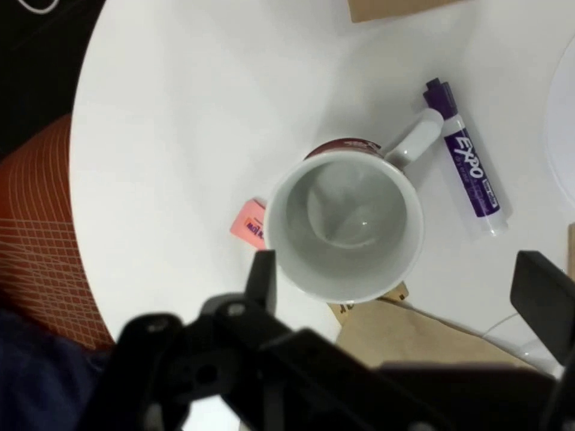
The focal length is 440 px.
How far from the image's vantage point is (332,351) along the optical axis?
0.092 metres

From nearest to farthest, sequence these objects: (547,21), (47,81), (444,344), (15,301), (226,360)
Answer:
1. (226,360)
2. (547,21)
3. (444,344)
4. (15,301)
5. (47,81)

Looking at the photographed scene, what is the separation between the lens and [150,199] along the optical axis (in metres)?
0.371

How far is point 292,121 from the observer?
0.334 m

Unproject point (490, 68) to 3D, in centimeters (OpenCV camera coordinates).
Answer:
(14.2, -10.3, 30.1)

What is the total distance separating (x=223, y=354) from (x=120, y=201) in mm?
293

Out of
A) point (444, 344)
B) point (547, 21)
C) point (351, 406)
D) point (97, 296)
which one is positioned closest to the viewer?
point (351, 406)

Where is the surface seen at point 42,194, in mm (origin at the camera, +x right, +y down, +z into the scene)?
(-375, -33, 698)

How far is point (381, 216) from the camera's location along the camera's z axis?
33.6cm

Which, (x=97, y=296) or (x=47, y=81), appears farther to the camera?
(x=47, y=81)

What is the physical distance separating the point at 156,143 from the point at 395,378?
1.019 feet

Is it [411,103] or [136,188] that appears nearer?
[411,103]

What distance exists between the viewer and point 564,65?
0.959 feet

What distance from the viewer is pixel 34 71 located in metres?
1.179

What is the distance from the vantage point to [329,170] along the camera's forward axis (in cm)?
33.5

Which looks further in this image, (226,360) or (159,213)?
(159,213)

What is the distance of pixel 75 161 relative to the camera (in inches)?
14.61

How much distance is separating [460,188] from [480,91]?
71 mm

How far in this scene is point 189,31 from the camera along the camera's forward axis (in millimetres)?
328

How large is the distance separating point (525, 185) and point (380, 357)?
18.2 cm

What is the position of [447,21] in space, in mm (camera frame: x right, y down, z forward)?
(110, -134, 298)

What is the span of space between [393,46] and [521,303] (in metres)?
0.219

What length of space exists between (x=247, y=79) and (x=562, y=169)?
0.240 m
